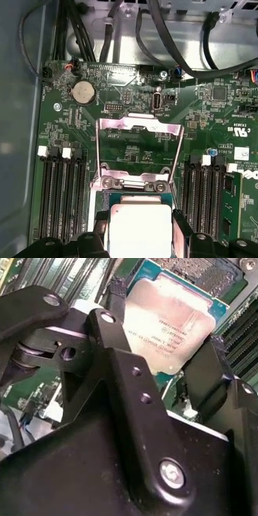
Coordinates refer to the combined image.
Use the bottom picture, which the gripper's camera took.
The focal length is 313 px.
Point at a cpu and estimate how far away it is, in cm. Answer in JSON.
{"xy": [173, 326], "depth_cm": 14.3}
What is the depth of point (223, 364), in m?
0.130
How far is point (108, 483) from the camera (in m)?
0.061
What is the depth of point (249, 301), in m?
0.182
